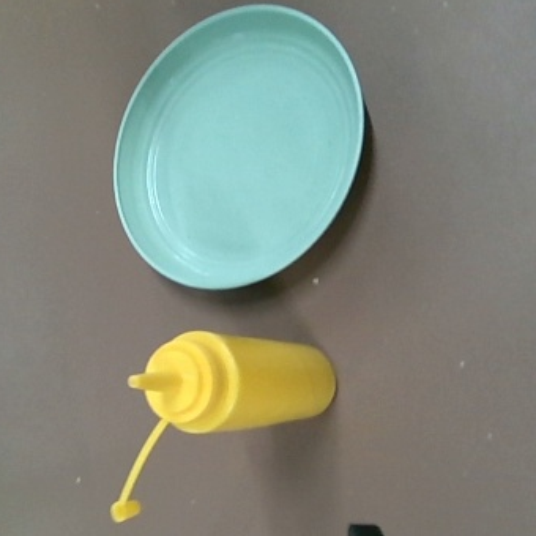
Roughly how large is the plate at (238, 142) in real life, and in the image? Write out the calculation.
True size ≈ 19.8 cm
Edges: (172, 279), (305, 14)
Apparent size = √((305 - 172)² + (279 - 14)²) = 297 px
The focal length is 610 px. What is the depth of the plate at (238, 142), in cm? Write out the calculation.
Distance from the camera = focal length × true size / apparent size = 610 × 19.8 / 297 = 40.7 cm
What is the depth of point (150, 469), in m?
0.465
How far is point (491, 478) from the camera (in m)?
0.343
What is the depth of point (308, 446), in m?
0.401
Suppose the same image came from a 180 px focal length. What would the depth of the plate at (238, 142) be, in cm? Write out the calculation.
Distance from the camera = focal length × true size / apparent size = 180 × 19.8 / 297 = 12.0 cm
